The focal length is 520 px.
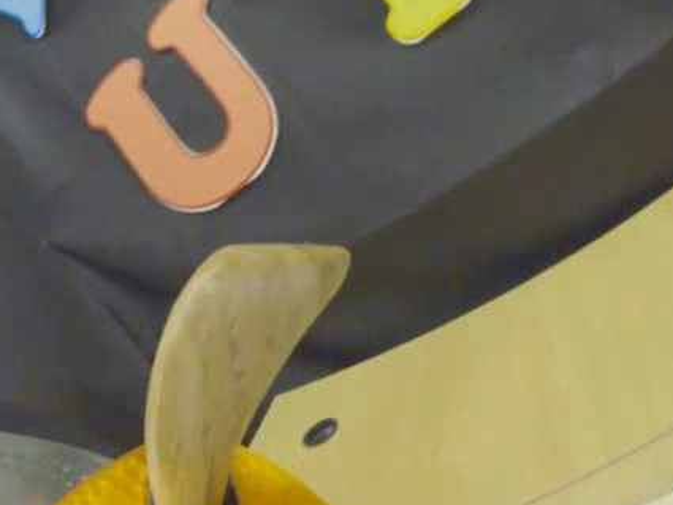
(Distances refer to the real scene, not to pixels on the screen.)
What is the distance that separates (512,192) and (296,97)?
0.305 metres

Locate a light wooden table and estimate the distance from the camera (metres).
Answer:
(604,344), 0.476 metres

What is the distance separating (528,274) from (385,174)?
252mm

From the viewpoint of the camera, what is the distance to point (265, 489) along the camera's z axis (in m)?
0.110

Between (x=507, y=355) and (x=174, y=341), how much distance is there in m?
0.543

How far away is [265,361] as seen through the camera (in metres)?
0.099

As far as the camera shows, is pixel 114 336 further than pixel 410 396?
Yes

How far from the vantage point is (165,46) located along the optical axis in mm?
675

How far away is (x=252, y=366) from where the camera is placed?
3.83 inches

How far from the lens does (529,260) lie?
2.232 ft

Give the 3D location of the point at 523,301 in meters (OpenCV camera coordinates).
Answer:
(0.245, 0.068, 0.642)

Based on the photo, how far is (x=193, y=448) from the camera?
0.093 meters

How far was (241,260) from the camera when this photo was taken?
97 mm

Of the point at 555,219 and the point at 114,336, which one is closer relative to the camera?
the point at 555,219

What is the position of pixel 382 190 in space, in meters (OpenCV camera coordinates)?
(0.062, -0.090, 0.676)

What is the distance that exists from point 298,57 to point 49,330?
0.716 metres

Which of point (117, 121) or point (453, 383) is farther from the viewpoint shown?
point (117, 121)

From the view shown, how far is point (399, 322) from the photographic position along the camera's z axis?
2.602 ft
